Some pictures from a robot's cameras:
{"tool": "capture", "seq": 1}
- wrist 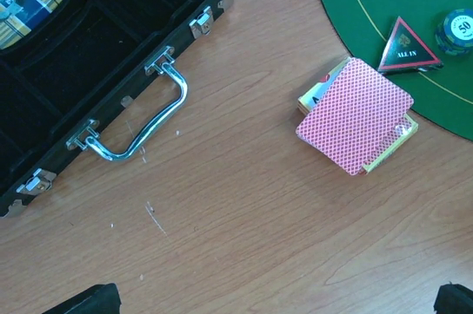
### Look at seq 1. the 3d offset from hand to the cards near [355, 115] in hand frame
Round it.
7 cm to the right, 0 cm up and 22 cm forward

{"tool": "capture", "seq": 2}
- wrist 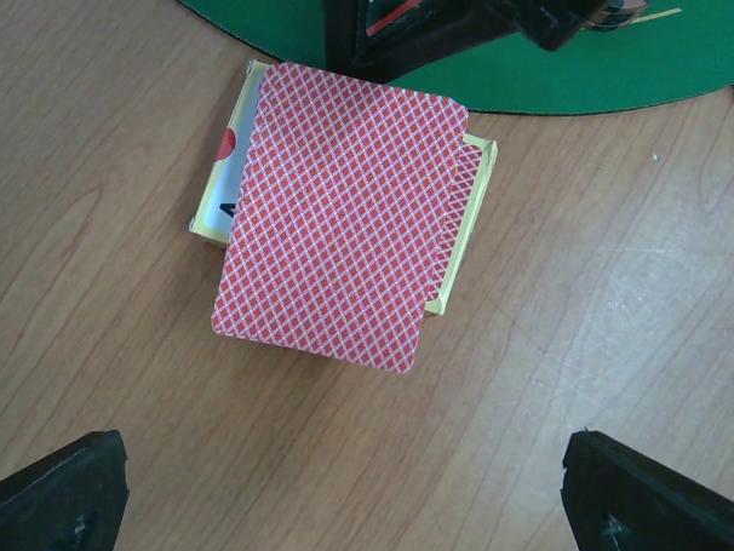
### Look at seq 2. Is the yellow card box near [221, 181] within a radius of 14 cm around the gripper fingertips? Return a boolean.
true

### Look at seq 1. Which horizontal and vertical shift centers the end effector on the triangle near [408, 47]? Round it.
13 cm to the right and 5 cm up

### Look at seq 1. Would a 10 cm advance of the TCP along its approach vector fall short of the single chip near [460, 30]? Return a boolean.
true

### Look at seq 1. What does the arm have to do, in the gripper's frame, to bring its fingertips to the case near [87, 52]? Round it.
18 cm to the left, 5 cm up and 27 cm forward

